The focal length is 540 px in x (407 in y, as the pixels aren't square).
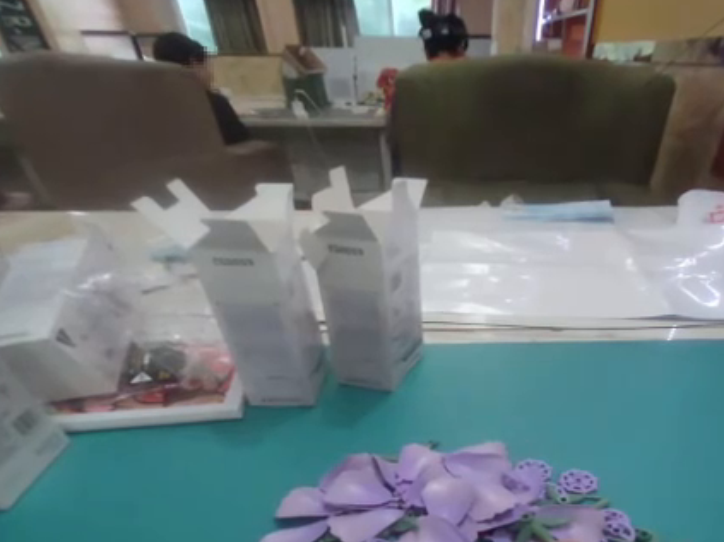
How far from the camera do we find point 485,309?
671mm

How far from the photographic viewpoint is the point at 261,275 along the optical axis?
0.413 m

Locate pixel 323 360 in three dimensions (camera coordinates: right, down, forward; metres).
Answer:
(-0.038, 0.114, 0.528)

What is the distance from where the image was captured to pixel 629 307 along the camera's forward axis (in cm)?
65.5

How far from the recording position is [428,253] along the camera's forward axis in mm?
901

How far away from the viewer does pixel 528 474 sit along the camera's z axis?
334 mm

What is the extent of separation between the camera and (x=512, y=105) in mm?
1507

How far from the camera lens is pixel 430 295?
0.725 meters

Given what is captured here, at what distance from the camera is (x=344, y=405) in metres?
0.476

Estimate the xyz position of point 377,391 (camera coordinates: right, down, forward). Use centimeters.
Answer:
(1.2, 14.4, 48.8)

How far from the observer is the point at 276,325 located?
43.1 centimetres

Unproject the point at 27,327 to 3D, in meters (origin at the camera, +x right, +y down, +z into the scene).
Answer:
(-0.255, 0.065, 0.476)
